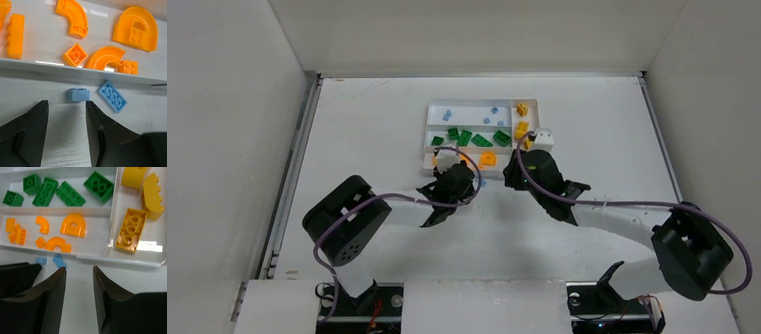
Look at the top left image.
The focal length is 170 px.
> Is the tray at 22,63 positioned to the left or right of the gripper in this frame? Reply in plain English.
The tray at 22,63 lies to the gripper's left.
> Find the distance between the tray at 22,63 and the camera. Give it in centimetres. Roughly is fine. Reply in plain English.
From the viewpoint of this photo, the tray at 22,63 is 12 centimeters away.
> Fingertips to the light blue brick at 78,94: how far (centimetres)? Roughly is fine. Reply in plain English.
The Euclidean distance from the gripper fingertips to the light blue brick at 78,94 is 1 centimeter.
